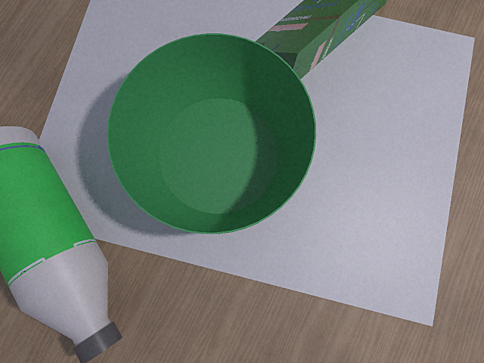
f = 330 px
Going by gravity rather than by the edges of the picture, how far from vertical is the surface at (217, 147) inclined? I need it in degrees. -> 90
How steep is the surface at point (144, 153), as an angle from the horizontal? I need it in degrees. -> 66
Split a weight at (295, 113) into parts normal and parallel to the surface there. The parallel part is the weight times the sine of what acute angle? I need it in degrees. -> 79
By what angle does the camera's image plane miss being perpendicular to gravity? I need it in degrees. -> 10
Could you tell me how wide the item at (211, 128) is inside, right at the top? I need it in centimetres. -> 14
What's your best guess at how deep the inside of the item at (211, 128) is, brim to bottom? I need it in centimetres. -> 7
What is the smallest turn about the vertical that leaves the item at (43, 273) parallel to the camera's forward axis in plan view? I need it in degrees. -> 34
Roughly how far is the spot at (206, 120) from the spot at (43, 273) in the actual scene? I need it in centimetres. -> 17
